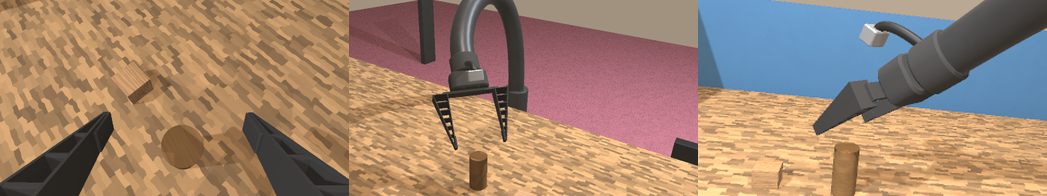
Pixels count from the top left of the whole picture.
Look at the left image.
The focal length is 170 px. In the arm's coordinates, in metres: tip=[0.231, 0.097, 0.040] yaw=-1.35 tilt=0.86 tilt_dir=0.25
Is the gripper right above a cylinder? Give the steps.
Cylinder: at (182, 146)
Where the gripper would land, going straight down: (179, 131)
Error right in the picture ~ 0.003 m
Error up in the picture ~ -0.015 m
Picture right, in the arm's axes = (cos(yaw), sin(yaw)) = (cos(-1.35), sin(-1.35)) = (0.219, -0.976)
Picture up, in the arm's axes = (-sin(yaw), cos(yaw)) = (0.976, 0.219)
Move = error right * picture right + error up * picture up = 0.003 * (0.219, -0.976) + (-0.015) * (0.976, 0.219) = (-0.014, -0.006) m
New position = tip + move = (0.231, 0.097) + (-0.014, -0.006) = (0.217, 0.091) m
Length of the move = sqrt((-0.014)**2 + (-0.006)**2) = 0.015 m
Lined up (within 0.02 m)? 0.015 < 0.02, so yes
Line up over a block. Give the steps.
Block: at (132, 82)
Where the gripper would land, going straight down: (179, 131)
Error right in the picture ~ -0.068 m
Error up in the picture ~ 0.083 m
Picture right, in the arm's axes = (cos(yaw), sin(yaw)) = (cos(-1.35), sin(-1.35)) = (0.219, -0.976)
Picture up, in the arm's axes = (-sin(yaw), cos(yaw)) = (0.976, 0.219)
Move = error right * picture right + error up * picture up = -0.068 * (0.219, -0.976) + 0.083 * (0.976, 0.219) = (0.066, 0.085) m
New position = tip + move = (0.231, 0.097) + (0.066, 0.085) = (0.297, 0.182) m
Length of the move = sqrt(0.066**2 + 0.085**2) = 0.108 m
Lined up before moving (within 0.02 m)? 0.108 >= 0.02, so no
